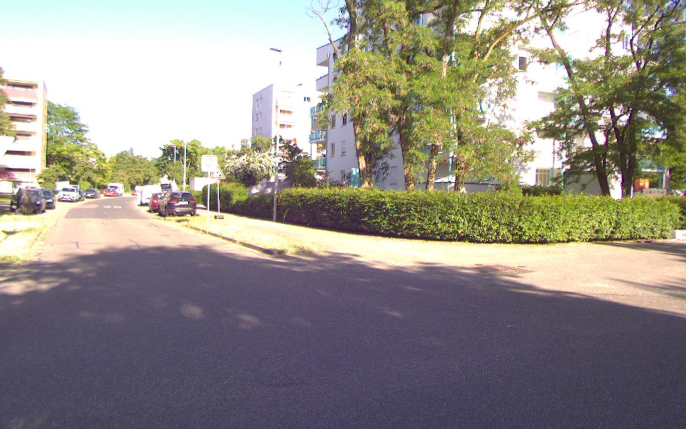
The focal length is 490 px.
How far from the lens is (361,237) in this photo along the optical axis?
1666 cm

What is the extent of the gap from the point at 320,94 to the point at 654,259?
12.8m

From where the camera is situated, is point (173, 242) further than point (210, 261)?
Yes

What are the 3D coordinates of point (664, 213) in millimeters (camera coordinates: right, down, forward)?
(12235, -69, 20280)

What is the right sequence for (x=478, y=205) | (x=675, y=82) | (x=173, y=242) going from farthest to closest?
(x=675, y=82)
(x=478, y=205)
(x=173, y=242)

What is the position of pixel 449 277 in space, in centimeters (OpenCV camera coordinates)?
(210, 120, 1021)

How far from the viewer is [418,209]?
654 inches

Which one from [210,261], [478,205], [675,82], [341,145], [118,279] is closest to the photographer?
[118,279]

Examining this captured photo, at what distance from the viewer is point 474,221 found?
1620cm

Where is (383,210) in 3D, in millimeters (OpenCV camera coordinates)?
(1377, -150, 17513)

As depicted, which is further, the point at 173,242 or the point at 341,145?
the point at 341,145

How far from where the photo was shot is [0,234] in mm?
13455

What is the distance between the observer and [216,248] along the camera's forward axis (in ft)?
43.8

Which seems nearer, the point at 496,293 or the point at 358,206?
the point at 496,293

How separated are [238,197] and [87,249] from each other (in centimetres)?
1927

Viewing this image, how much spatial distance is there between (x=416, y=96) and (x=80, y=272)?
17.0m

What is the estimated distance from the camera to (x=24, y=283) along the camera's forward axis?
7.60 meters

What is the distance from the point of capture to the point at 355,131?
2208 centimetres

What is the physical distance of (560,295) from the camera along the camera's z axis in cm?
859

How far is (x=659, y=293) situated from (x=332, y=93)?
46.1ft

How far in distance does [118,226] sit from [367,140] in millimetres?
12135

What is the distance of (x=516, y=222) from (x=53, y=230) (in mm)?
15778

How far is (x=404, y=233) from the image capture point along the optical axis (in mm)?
17699
